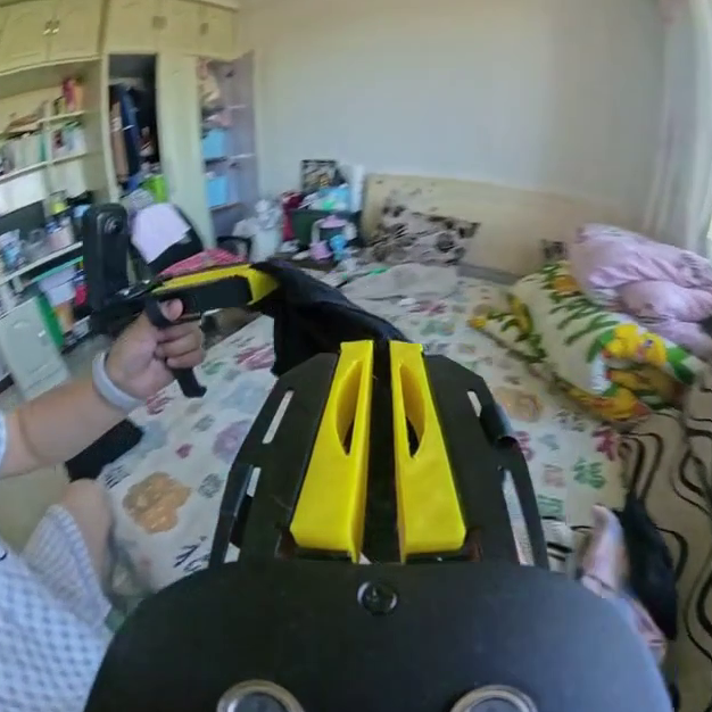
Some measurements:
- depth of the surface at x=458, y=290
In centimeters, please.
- I'd say 186.9 cm.
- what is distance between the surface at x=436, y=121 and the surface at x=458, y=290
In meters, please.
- I'd say 1.252 m.
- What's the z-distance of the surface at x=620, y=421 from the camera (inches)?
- It's roughly 33.8 in from the lens.
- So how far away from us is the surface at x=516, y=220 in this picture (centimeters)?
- I'd say 184.9 cm.
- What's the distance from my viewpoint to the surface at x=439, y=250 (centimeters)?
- Depth: 195.8 cm.
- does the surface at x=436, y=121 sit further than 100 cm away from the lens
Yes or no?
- Yes
